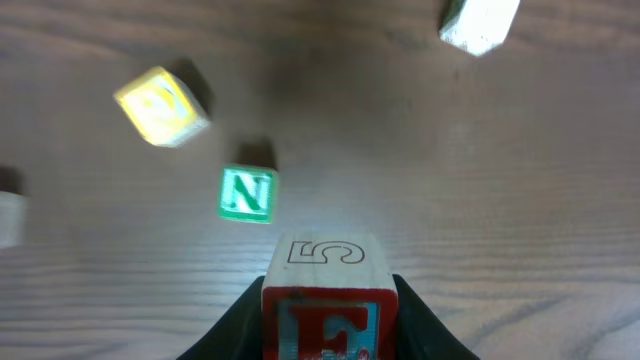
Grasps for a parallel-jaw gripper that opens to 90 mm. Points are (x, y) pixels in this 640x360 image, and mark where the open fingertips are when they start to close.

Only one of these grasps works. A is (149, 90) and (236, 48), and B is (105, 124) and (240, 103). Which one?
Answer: B

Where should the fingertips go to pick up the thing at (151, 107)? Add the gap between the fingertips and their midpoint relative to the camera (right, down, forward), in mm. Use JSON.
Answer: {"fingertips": [[136, 137], [211, 88]], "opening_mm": 53, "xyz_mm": [-90, -40, 195]}

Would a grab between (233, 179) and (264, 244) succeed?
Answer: No

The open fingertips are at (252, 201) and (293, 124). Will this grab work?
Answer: No

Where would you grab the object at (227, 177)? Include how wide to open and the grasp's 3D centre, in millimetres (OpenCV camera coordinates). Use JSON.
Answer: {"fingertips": [[211, 186], [292, 196]], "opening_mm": 50, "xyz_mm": [-44, 7, 202]}

